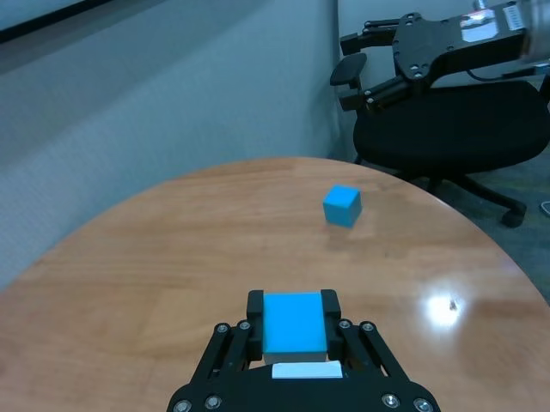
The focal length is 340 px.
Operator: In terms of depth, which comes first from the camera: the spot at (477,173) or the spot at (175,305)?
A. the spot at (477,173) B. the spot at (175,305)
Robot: B.
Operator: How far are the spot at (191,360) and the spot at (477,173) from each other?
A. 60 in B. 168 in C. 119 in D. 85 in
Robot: A.
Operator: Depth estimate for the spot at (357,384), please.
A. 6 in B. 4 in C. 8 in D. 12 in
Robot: B.
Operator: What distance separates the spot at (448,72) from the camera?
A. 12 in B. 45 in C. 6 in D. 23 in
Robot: A.
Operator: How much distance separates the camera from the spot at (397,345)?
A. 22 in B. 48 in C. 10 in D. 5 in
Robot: C.
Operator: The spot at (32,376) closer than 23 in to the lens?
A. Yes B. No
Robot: A.
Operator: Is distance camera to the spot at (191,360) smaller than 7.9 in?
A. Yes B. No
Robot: B.
